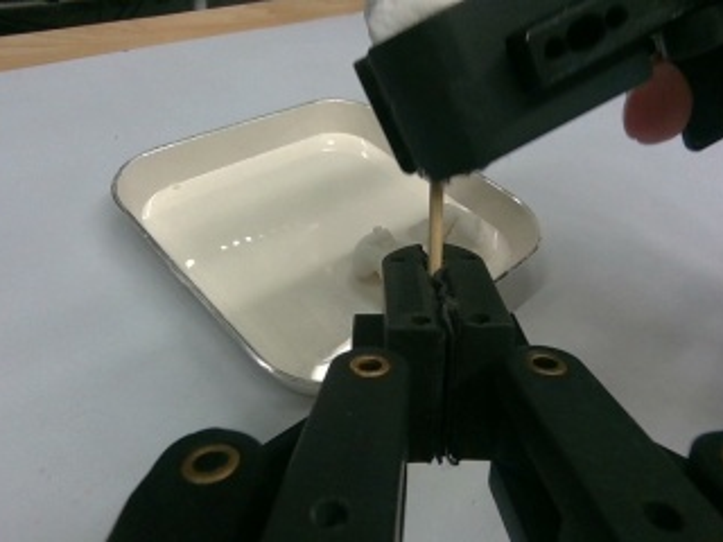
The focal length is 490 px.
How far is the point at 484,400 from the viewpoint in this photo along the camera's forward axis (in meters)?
0.08

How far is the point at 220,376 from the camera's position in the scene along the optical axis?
17.5cm

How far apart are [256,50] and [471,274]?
0.32m

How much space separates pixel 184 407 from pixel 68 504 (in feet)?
0.13

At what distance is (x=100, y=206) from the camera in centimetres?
22.7

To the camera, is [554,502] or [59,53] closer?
[554,502]

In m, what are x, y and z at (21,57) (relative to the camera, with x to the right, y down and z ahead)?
(-0.234, -0.147, 0.346)

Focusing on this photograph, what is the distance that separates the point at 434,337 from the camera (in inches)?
3.09

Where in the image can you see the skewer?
(434, 220)

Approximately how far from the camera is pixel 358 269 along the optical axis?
0.705 ft

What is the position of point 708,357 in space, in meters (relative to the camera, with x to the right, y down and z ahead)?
(0.152, 0.038, 0.207)

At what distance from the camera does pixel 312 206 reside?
24.2cm

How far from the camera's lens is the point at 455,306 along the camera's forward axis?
0.280 ft

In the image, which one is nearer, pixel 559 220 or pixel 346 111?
pixel 559 220

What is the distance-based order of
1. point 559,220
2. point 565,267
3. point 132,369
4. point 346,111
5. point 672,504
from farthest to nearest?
1. point 346,111
2. point 559,220
3. point 565,267
4. point 132,369
5. point 672,504

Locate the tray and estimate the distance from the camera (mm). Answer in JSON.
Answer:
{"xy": [184, 147], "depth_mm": 237}

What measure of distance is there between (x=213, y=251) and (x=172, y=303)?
30mm

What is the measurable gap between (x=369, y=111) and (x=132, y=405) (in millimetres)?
197

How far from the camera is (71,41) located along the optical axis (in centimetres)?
37.2
